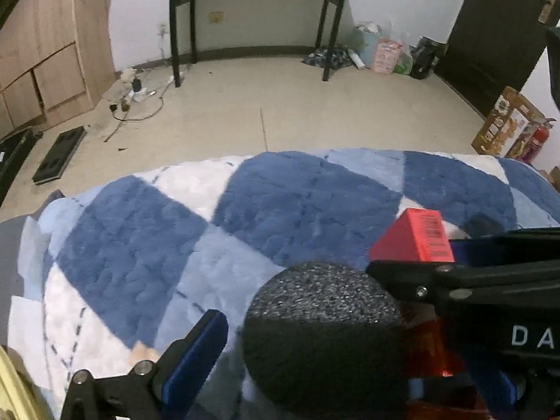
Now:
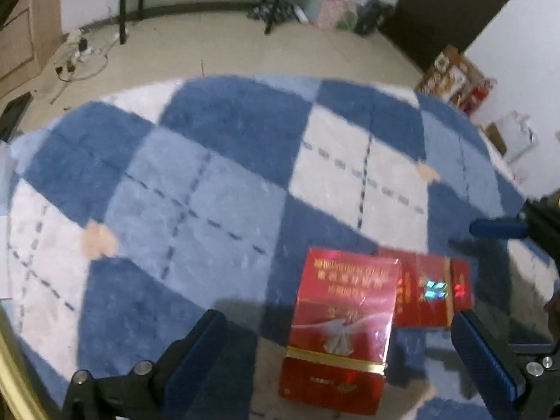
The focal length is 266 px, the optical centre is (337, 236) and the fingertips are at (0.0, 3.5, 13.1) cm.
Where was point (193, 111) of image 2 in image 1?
[255, 208]
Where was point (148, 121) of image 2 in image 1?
[201, 218]
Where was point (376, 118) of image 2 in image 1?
[471, 207]
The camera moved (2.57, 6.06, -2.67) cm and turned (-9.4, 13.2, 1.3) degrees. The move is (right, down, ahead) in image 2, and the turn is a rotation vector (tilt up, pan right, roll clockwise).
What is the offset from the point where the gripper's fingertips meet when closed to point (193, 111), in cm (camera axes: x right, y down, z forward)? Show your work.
Match in image 1: (255, 208)
Lens distortion: too large to triangulate
Estimated depth ≈ 18.5 cm
Right of the camera ≈ -12.3 cm
Down from the camera ≈ -10.7 cm
From the fingertips = (right, down, depth) - fingertips = (-12.3, -10.7, 18.5) - (0.0, 3.5, 13.1) = (-12.3, -14.2, 5.4) cm
Would the fingertips close on that exact spot? no
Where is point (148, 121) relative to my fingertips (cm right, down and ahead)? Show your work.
Match in image 1: (201, 218)
Lens distortion: too large to triangulate
Estimated depth ≈ 16.5 cm
Right of the camera ≈ -15.7 cm
Down from the camera ≈ -9.6 cm
From the fingertips = (right, down, depth) - fingertips = (-15.7, -9.6, 16.5) - (0.0, 3.5, 13.1) = (-15.7, -13.1, 3.4) cm
Would the fingertips close on that exact spot? no
